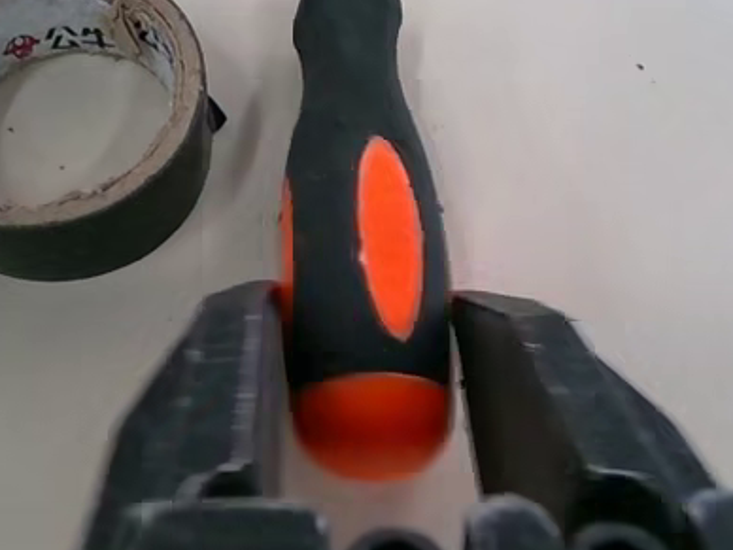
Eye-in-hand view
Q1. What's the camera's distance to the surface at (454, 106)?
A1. 5.6 inches.

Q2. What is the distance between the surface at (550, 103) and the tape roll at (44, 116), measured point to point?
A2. 3.7 inches.

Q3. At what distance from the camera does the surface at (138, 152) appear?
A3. 5.1 inches.

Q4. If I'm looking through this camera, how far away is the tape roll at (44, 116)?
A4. 5.1 inches.

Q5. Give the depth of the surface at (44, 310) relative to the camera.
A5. 4.6 inches.

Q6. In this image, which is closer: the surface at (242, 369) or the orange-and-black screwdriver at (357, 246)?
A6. The surface at (242, 369).

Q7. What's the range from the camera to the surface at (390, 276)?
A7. 4.0 inches.

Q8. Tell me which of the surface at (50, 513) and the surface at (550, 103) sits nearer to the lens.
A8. The surface at (50, 513).

